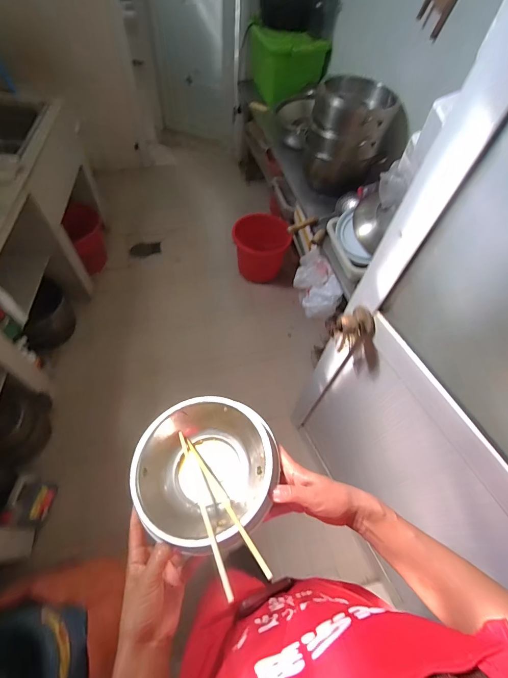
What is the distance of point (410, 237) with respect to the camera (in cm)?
53.6

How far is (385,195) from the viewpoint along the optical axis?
3.468 feet

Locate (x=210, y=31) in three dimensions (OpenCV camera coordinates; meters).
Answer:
(-0.269, -1.915, 1.991)

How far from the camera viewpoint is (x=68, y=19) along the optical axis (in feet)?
5.360

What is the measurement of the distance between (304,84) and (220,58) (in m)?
0.717

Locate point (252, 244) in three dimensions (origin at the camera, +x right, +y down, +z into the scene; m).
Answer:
(-0.010, -0.530, 1.787)

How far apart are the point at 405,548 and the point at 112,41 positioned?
2.547m

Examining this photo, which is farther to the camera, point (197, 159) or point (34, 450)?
point (197, 159)

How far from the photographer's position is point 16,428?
3.846ft

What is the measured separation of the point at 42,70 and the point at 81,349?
1507 millimetres

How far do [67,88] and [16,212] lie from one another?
1.195 meters

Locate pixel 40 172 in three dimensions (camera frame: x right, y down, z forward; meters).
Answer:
(-0.859, -0.667, 1.281)

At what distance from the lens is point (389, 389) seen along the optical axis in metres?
0.759

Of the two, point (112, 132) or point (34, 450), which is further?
point (112, 132)

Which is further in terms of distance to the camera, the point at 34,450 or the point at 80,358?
the point at 80,358

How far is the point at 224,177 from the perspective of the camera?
2574 millimetres

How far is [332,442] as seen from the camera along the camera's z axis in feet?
3.824

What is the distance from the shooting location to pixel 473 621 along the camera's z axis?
330 mm

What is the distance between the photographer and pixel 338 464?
1.199m

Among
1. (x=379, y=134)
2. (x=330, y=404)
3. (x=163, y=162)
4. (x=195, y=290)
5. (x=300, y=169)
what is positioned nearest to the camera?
(x=330, y=404)

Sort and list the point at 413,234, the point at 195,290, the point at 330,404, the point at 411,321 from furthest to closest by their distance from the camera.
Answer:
the point at 195,290
the point at 330,404
the point at 411,321
the point at 413,234

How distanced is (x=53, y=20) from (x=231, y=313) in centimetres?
172.0

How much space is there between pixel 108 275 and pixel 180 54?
5.285ft
